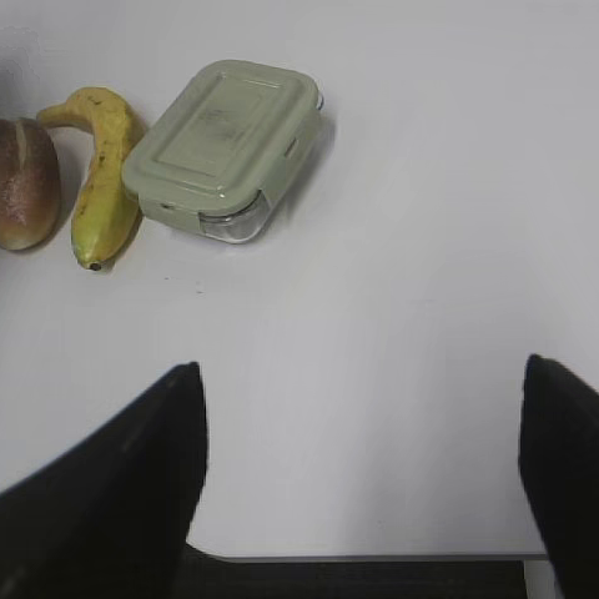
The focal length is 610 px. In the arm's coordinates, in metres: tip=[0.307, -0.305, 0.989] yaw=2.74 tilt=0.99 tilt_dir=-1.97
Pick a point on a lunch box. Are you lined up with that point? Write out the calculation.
Lunch box: at (222, 146)
Spot straight below the gripper: (358, 570)
Gap right in the image ≈ -0.089 m
Gap up in the image ≈ 0.252 m
Image right, in the arm's axes = (cos(yaw), sin(yaw)) = (cos(2.74), sin(2.74)) = (-0.920, 0.391)
Image up, in the arm's axes = (-sin(yaw), cos(yaw)) = (-0.391, -0.920)
Move = gap right * image right + gap up * image up = -0.089 * (-0.920, 0.391) + 0.252 * (-0.391, -0.920) = (-0.017, -0.267) m
Goal = tip + move = (0.307, -0.305) + (-0.017, -0.267) = (0.290, -0.572) m
Length of the move = sqrt((-0.017)^2 + (-0.267)^2) = 0.268 m
Lined up (within 0.02 m)? 0.268 >= 0.02, so no
